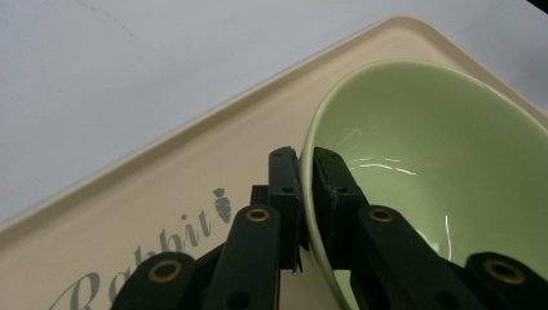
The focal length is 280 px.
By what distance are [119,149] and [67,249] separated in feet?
0.189

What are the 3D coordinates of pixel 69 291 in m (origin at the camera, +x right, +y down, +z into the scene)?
(-0.092, 0.061, 0.124)

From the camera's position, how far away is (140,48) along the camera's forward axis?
19.7 cm

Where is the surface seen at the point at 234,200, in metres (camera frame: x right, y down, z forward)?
(-0.022, 0.026, 0.159)

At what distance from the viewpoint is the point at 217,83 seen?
0.197m

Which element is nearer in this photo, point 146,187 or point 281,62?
point 146,187

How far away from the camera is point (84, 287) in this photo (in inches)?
4.96

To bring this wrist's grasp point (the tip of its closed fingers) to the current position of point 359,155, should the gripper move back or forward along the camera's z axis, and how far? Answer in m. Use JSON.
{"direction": "forward", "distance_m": 0.018}

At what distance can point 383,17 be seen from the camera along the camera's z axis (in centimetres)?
27.4

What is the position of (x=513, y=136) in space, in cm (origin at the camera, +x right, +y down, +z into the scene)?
(9.1, -0.7, 10.6)

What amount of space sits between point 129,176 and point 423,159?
150mm

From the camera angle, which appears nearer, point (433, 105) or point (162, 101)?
point (433, 105)

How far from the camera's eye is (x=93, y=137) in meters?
0.161

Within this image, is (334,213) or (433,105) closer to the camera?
(334,213)

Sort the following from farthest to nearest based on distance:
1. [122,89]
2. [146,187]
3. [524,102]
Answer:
1. [524,102]
2. [122,89]
3. [146,187]

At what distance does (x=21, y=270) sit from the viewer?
12.4 cm

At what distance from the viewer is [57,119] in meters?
0.162

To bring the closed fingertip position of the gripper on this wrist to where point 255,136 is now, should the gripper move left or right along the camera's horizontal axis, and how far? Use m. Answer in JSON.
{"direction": "left", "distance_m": 0.022}

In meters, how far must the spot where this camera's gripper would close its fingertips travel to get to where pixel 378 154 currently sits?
0.046

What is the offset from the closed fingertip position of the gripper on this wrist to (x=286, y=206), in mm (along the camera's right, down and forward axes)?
(-7, 5, -43)

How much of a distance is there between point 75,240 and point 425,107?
0.561ft

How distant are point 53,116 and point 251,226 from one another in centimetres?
16.3

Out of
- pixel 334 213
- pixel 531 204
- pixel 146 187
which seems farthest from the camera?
pixel 146 187

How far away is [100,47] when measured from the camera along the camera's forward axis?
0.627 ft

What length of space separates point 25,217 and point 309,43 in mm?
217

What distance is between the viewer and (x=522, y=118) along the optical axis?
0.104 metres

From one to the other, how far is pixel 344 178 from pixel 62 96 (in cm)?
18.0
